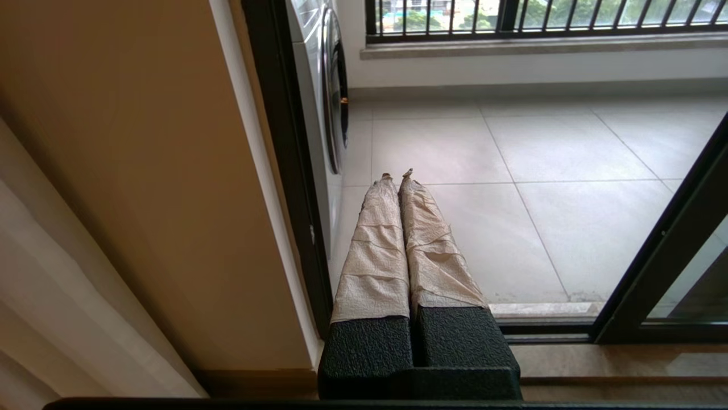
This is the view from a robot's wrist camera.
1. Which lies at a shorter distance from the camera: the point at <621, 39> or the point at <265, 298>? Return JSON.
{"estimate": "point at <265, 298>"}
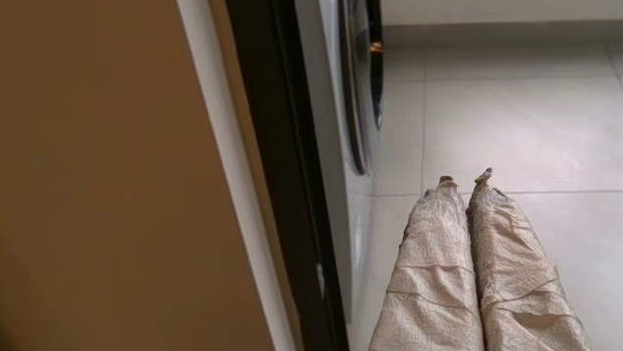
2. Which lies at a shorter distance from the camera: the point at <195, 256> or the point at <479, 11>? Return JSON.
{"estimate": "point at <195, 256>"}
